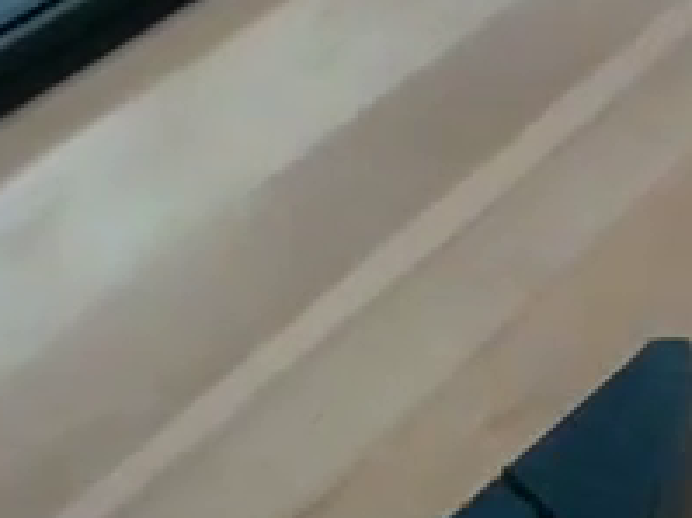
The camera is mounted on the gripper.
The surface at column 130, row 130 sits 0.369 m from the camera.
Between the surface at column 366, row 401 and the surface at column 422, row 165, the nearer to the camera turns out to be the surface at column 366, row 401.
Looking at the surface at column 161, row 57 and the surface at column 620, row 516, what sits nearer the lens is the surface at column 620, row 516.
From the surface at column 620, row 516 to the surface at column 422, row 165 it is 0.256 m.
